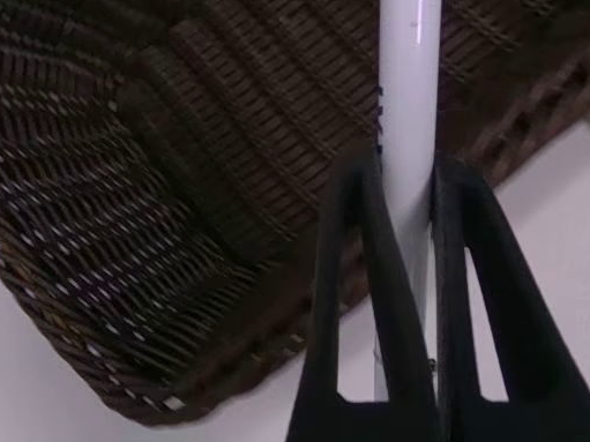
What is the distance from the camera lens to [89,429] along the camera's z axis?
0.403m

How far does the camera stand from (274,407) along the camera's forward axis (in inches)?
14.23

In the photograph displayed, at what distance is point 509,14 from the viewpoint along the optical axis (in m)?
0.305

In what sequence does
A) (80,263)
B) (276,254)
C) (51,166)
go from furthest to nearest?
(276,254) → (51,166) → (80,263)

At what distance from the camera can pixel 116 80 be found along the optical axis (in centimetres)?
37.2

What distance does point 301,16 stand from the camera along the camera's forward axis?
34.1 cm

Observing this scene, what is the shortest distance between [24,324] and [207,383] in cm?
19.4

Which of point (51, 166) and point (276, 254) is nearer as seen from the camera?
point (51, 166)

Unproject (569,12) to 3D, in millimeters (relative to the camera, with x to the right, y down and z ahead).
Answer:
(111, -84, 291)

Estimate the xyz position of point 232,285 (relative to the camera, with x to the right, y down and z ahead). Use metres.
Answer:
(-0.027, 0.029, 0.337)

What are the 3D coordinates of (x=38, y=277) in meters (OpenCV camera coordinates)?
(-0.094, 0.021, 0.284)

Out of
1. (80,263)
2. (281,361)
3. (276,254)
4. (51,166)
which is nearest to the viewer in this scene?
(281,361)

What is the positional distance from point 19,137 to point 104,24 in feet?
0.218

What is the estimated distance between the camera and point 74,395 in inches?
16.04

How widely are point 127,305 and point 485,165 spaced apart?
0.154 meters

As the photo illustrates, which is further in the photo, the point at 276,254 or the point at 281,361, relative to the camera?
the point at 276,254

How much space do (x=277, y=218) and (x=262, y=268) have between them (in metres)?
0.024

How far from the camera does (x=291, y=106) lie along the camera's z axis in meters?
0.343

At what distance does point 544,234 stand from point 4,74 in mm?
241

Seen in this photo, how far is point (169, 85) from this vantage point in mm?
366

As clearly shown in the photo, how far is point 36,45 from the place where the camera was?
333mm

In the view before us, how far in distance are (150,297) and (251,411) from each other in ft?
0.295
